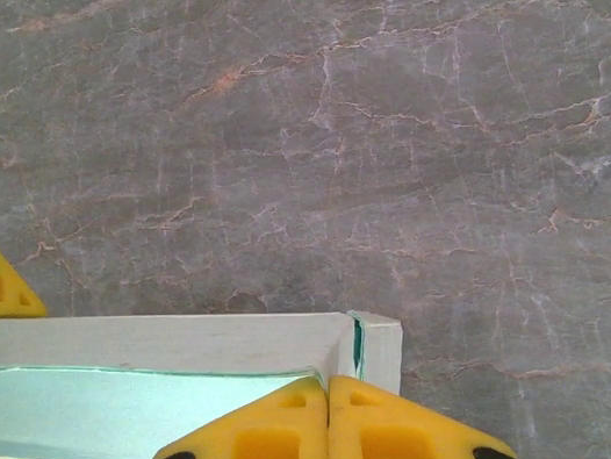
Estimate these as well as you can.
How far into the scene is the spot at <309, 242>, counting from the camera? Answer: 23.5 cm
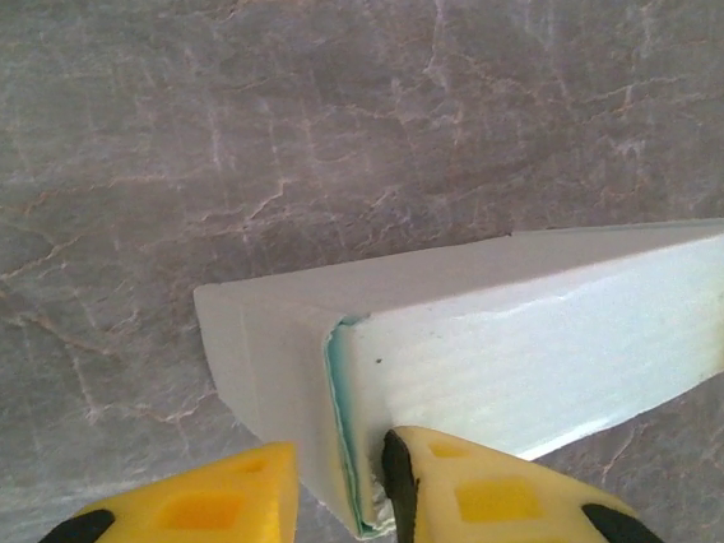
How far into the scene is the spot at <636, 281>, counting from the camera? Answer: 12.4 cm
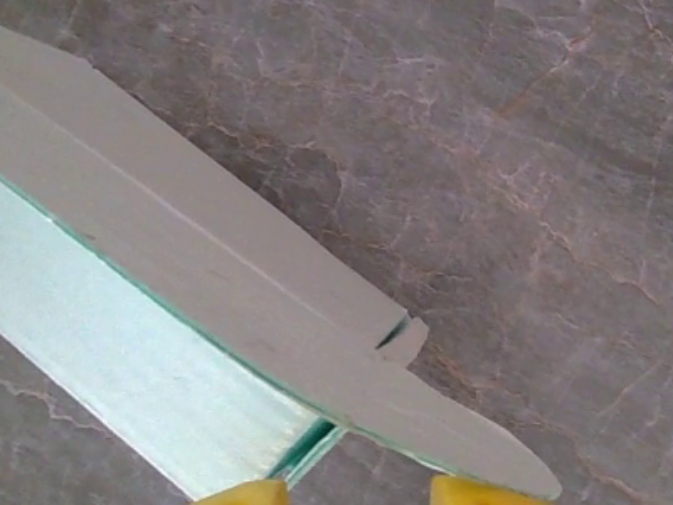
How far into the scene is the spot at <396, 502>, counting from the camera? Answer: 21.4 cm
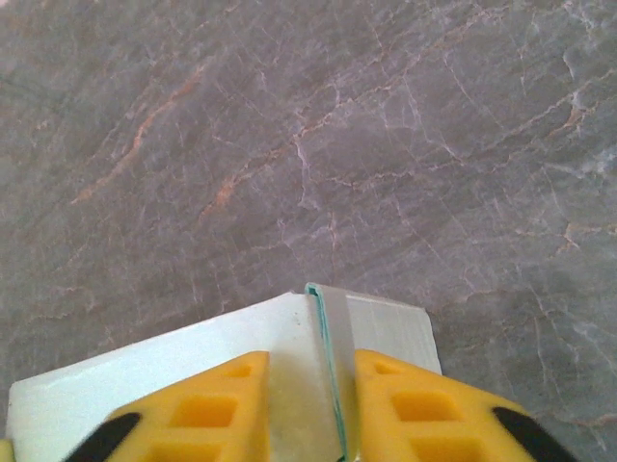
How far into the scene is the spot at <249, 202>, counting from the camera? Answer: 23.9 cm
